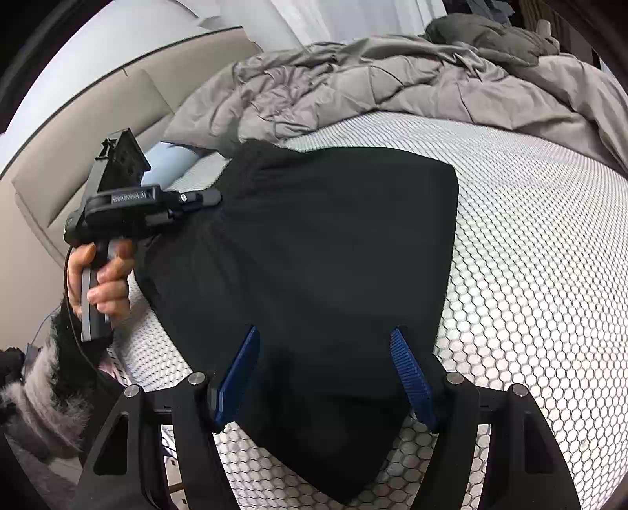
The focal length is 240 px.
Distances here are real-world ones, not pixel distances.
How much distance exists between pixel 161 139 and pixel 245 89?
14.62 inches

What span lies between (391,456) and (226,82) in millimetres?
1040

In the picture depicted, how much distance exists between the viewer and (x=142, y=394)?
0.057 meters

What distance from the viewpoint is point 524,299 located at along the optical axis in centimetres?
13.9

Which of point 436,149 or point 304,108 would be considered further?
point 304,108

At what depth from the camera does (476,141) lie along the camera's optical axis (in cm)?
30.5

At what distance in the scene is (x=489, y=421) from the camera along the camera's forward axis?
2.09 inches

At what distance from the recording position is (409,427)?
0.125 meters

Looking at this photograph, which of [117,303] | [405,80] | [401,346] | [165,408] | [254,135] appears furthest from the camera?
[254,135]

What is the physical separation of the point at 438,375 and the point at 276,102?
29.71 inches

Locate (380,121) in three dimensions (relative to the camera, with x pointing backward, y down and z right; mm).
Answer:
(-459, -329, 130)

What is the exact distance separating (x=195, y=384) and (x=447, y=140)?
0.446m

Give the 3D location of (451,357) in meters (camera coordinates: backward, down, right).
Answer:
(-0.139, 0.062, 0.088)

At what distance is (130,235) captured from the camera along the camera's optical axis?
0.195 meters

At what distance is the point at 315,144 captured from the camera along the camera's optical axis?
475 mm

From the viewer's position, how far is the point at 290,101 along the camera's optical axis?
22.74 inches
